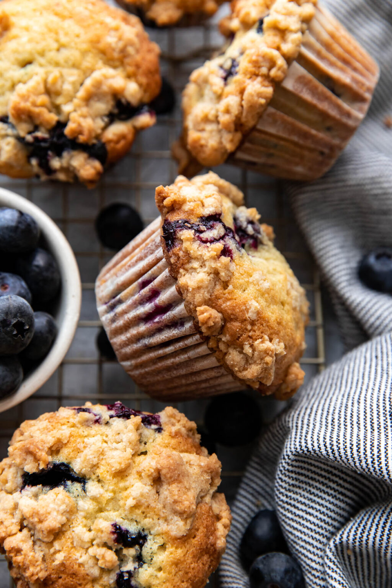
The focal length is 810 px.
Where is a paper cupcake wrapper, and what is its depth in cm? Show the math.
Position in the image: (155, 325)
Opposite edges: (120, 251), (192, 397)
Span in the image = √((192 - 120)² + (397 - 251)²) = 163 px
Physical span ≈ 5.3 cm
Depth = focal length · physical span / span in the image = 810 · 5.3 / 163 = 26.3 cm
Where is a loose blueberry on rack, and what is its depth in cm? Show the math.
Position in the image: (261, 537)
Opposite edges: (244, 567), (275, 513)
Span in the image = √((275 - 244)² + (567 - 513)²) = 62 px
Physical span ≈ 2.1 cm
Depth = focal length · physical span / span in the image = 810 · 2.1 / 62 = 27.4 cm
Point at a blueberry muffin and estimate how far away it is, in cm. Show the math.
Position in the image: (205, 299)
Opposite edges: (159, 186), (240, 387)
Span in the image = √((240 - 159)² + (387 - 186)²) = 217 px
Physical span ≈ 6.7 cm
Depth = focal length · physical span / span in the image = 810 · 6.7 / 217 = 25.0 cm
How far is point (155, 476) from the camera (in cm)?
24.3
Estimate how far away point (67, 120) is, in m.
0.275
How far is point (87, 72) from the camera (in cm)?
27.5
